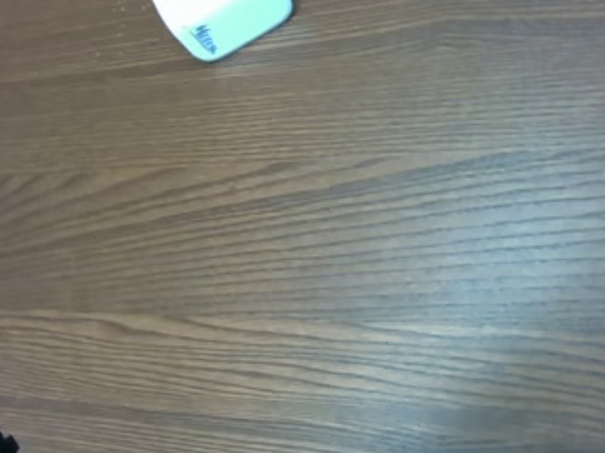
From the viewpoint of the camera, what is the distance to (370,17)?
45.1 centimetres

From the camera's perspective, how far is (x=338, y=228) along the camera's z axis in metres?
0.431

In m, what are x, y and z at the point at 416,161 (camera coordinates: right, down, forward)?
(0.082, -0.046, 0.421)

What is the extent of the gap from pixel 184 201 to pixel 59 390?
0.188m

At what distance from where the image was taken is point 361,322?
414 mm

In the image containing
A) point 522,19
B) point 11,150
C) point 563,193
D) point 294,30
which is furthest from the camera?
point 11,150

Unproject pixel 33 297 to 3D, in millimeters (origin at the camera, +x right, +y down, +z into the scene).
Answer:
(-229, 61, 509)

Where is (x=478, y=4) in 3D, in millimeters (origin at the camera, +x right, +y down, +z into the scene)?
(127, -160, 425)

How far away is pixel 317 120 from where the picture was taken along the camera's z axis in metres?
0.451

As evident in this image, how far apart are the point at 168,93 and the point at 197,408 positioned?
0.256 metres

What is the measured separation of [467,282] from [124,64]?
0.341 metres

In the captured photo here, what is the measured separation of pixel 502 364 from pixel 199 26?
1.061 ft

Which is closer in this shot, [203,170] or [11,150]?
[203,170]

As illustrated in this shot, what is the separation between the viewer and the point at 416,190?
0.417 metres

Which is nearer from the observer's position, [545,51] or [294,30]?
[545,51]

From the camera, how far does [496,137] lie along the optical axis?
0.405 metres

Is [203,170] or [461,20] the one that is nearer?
[461,20]

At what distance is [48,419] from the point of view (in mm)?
485

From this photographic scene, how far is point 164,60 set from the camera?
505 millimetres

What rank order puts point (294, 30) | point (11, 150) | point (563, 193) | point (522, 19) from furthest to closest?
point (11, 150) > point (294, 30) > point (522, 19) > point (563, 193)

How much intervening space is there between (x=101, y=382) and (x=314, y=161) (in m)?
0.245

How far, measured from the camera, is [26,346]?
50.3cm

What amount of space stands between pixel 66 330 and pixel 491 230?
34.8 cm
